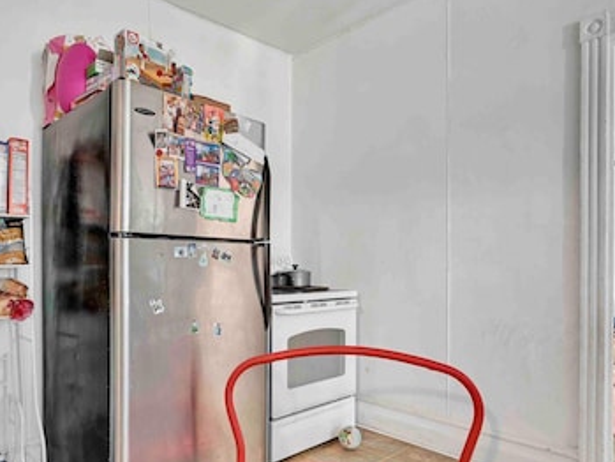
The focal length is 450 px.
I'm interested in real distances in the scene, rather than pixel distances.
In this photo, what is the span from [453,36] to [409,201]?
956 mm

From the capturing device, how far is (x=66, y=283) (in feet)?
6.16

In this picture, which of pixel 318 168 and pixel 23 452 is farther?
pixel 318 168

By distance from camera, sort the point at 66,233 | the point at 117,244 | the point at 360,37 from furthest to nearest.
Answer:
the point at 360,37
the point at 66,233
the point at 117,244

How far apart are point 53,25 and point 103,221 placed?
1.29 meters

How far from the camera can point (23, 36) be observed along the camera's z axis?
2.14 meters

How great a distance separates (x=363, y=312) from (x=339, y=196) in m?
0.84

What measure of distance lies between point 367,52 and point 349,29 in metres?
0.24

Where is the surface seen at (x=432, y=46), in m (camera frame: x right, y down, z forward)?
(0.71, -1.07, 2.89)

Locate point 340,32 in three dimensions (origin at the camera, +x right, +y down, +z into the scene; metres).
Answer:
(0.20, -1.37, 3.34)

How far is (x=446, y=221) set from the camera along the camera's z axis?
2.76 m

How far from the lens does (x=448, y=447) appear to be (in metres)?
2.61

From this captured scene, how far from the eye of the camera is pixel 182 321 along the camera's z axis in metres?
1.78

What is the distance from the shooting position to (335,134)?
132 inches

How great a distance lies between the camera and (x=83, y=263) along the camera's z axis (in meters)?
1.76

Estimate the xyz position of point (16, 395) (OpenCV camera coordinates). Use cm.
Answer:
(-140, 79, 192)

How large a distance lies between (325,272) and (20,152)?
211cm

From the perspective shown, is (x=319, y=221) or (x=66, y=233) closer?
(x=66, y=233)

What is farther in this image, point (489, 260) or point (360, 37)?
point (360, 37)

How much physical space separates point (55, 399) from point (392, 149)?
2.42 metres

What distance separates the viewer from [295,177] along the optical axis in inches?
141

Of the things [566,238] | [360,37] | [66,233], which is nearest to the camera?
[66,233]

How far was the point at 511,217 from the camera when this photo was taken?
2.53 meters
